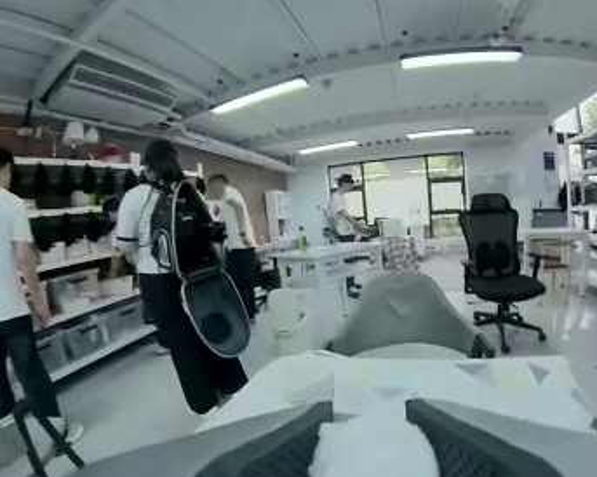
Find the difference in distance from the camera, point (526,115) versus point (157,194).
Approximately 2.15 m.
Which is closest to the camera between point (434,228) and point (451,86)?
Point (451,86) is nearer the lens.
What depth does the camera see point (326,397) at?
It's roughly 0.40 m from the lens.
What's the distance to point (416,286) from the camera position?
Its depth is about 0.88 m.
In this picture, how far from the camera is point (482,211)?
1.85 m or so.
